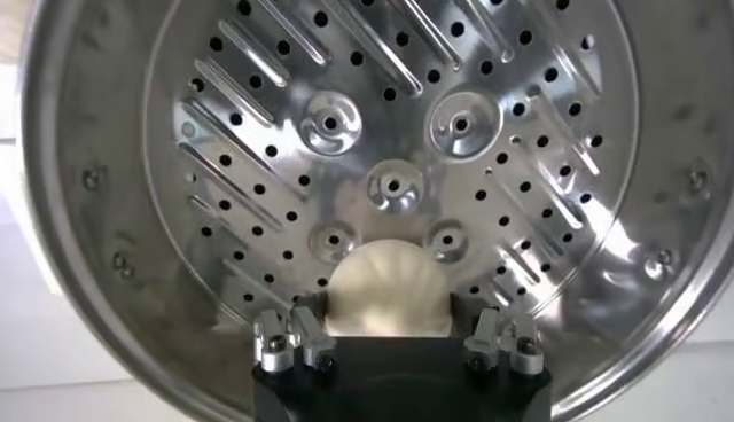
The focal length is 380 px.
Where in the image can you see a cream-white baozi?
(388, 287)

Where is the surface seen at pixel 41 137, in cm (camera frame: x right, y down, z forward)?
(-12.1, -2.8, 13.7)

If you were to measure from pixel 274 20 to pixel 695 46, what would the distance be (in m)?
0.188

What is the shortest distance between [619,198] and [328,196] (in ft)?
0.573

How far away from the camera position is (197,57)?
18.9cm

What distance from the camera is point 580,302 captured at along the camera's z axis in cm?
23.2

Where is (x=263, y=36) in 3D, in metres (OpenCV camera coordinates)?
(-0.054, -0.088, 0.186)

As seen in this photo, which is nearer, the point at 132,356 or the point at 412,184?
the point at 132,356

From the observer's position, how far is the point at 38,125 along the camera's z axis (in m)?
0.135

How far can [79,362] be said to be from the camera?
1.552ft

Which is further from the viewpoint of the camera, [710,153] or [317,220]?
[317,220]

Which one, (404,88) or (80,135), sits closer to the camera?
(80,135)

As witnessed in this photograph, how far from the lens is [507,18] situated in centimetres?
18.5

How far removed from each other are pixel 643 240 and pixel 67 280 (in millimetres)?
287

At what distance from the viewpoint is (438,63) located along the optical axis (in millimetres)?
194

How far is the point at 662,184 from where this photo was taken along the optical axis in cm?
19.8

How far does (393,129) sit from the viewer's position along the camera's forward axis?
0.209 m

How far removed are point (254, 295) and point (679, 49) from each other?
10.57 inches
